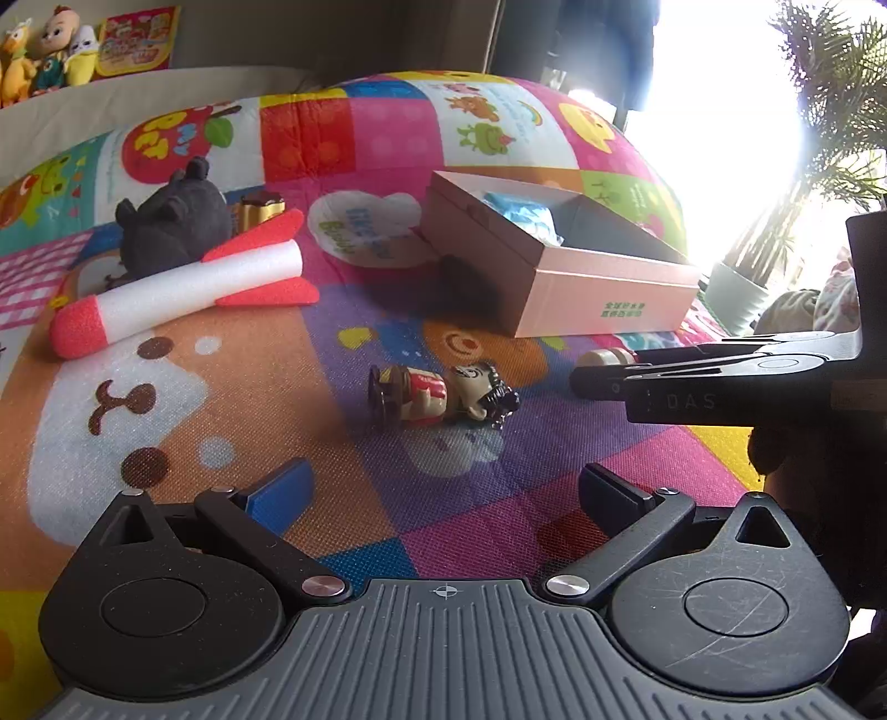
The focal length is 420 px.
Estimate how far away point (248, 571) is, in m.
0.06
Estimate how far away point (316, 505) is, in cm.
14.7
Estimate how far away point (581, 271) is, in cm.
26.5
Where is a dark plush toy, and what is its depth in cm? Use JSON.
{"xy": [183, 221], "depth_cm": 20.9}
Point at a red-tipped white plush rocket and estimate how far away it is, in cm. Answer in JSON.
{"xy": [256, 268], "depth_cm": 23.3}
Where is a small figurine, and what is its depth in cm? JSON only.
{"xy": [404, 393], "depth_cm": 17.2}
